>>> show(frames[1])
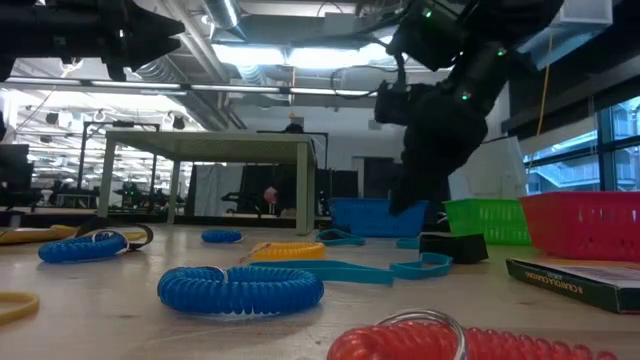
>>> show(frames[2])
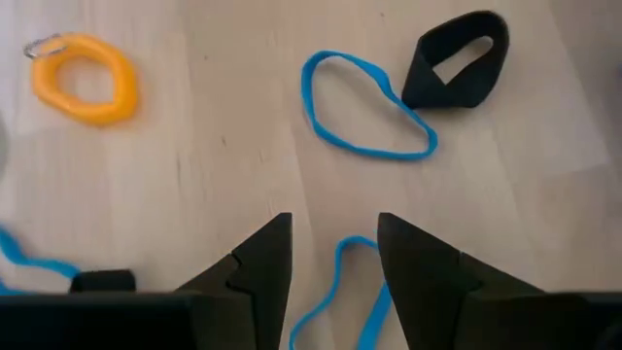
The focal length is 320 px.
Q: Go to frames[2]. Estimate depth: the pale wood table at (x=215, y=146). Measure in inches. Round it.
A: 6
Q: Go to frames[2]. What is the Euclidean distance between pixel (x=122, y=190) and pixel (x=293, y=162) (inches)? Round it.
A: 3
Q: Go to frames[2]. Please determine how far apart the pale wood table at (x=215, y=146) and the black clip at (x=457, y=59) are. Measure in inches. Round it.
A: 5
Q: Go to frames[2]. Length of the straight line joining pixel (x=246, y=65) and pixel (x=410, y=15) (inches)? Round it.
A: 3
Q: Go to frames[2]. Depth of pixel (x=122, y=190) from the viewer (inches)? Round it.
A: 6
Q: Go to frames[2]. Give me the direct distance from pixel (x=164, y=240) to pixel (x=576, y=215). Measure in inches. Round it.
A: 7
